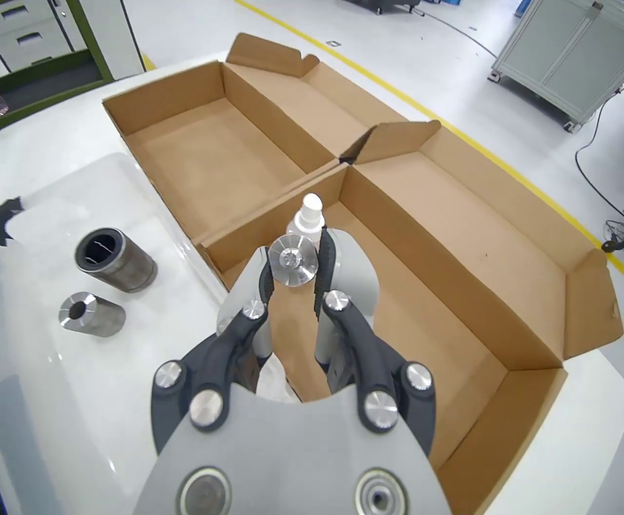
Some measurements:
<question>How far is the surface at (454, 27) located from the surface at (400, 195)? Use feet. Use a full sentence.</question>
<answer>From the surface at (454, 27) to the surface at (400, 195) it is 12.0 feet.</answer>
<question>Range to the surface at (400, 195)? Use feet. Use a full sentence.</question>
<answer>The distance from the camera to the surface at (400, 195) is 1.0 feet.</answer>
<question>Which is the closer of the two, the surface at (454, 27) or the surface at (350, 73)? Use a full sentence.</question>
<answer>Between the surface at (454, 27) and the surface at (350, 73), the one more in the foreground is the surface at (350, 73).</answer>
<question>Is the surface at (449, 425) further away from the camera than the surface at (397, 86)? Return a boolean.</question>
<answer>false</answer>
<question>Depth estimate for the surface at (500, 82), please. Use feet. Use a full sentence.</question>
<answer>From the viewpoint of this photo, the surface at (500, 82) is 6.2 feet away.</answer>
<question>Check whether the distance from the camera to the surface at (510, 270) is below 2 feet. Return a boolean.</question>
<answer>true</answer>
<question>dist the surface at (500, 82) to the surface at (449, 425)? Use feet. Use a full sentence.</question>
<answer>The actual distance between the surface at (500, 82) and the surface at (449, 425) is close to 9.2 feet.</answer>
